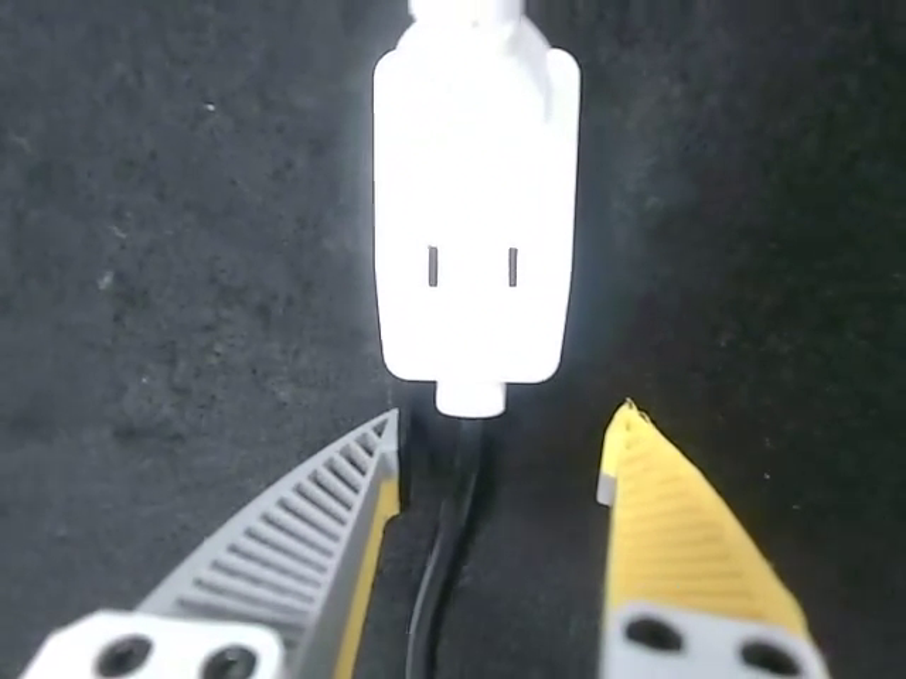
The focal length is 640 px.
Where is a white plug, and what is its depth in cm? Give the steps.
Position in the image: (476, 99)
Edges: (375, 208), (574, 208)
Apparent size = 574 - 375 = 199 px
Actual size: about 2.8 cm
Distance = focal length * actual size / apparent size = 640 * 2.8 / 199 = 9.0 cm
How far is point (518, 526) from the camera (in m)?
0.124
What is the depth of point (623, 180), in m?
0.107
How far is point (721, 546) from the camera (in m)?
0.090
